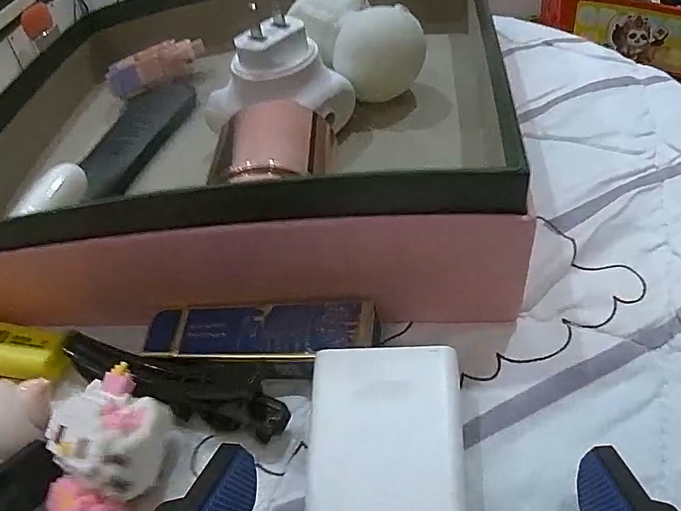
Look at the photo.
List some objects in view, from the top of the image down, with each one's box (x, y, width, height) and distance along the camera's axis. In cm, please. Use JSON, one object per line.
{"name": "white round ball", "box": [333, 5, 94, 98], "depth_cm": 20.0}
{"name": "rose gold cylinder", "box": [226, 99, 106, 83], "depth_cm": 15.2}
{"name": "black hair clip", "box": [64, 332, 227, 111], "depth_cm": 13.7}

